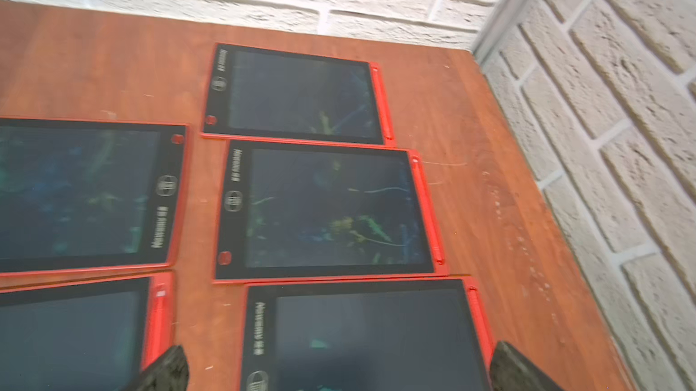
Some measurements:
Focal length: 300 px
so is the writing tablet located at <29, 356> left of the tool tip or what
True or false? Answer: true
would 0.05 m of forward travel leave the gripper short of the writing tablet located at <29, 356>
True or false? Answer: true
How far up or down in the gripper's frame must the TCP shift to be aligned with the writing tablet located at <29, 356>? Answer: 0.093 m down
